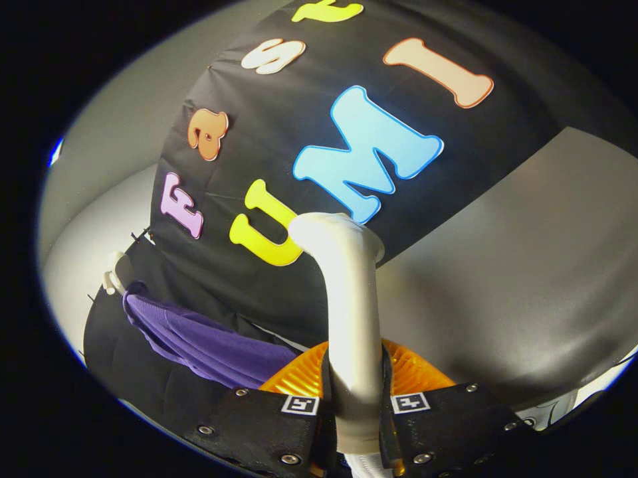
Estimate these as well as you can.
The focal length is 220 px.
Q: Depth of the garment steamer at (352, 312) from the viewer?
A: About 4.3 inches from the camera.
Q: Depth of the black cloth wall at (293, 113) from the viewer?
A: About 21.4 inches from the camera.
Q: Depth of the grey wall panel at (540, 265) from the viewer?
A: About 5.0 inches from the camera.
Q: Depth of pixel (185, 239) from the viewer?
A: About 39.7 inches from the camera.
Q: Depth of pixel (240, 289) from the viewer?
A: About 39.6 inches from the camera.
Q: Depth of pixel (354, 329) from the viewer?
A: About 4.1 inches from the camera.
